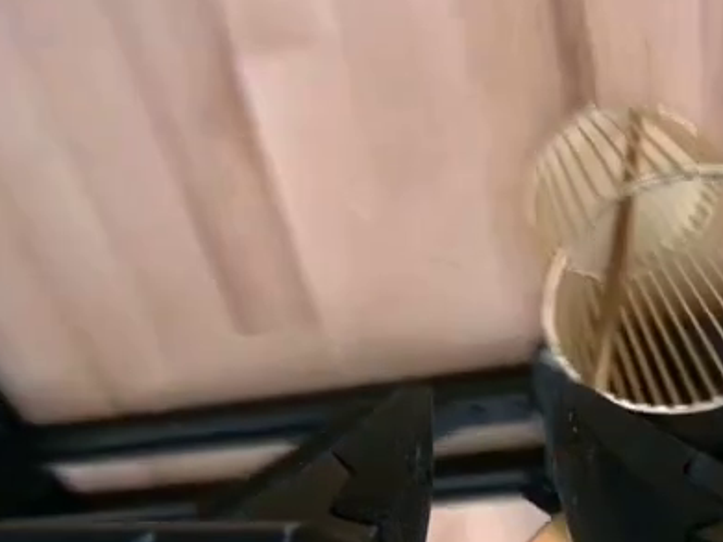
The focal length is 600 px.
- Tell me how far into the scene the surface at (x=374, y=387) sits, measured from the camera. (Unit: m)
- 0.311 m
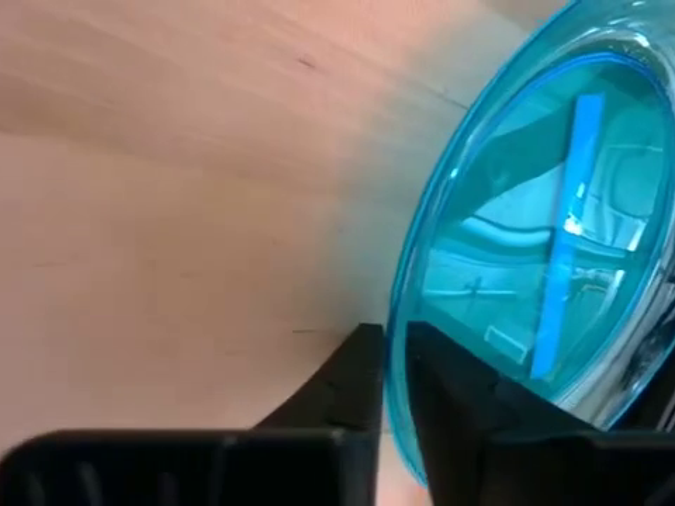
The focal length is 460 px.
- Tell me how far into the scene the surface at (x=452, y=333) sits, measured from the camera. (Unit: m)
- 0.125 m
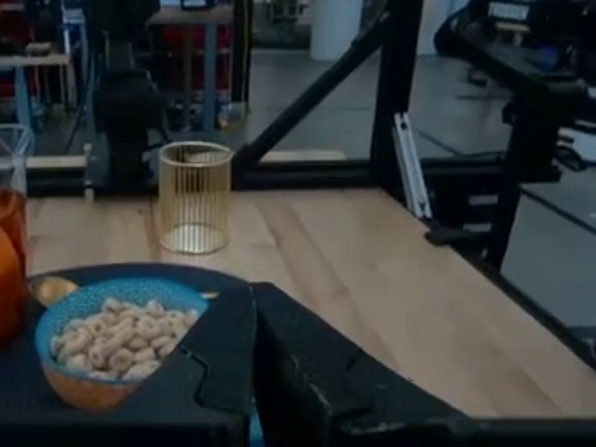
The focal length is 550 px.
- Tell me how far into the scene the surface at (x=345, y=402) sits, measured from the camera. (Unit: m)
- 0.063 m
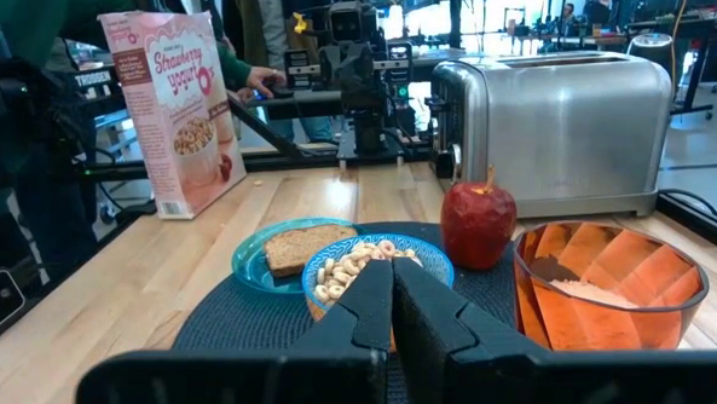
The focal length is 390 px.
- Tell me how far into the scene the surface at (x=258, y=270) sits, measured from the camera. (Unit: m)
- 0.424 m
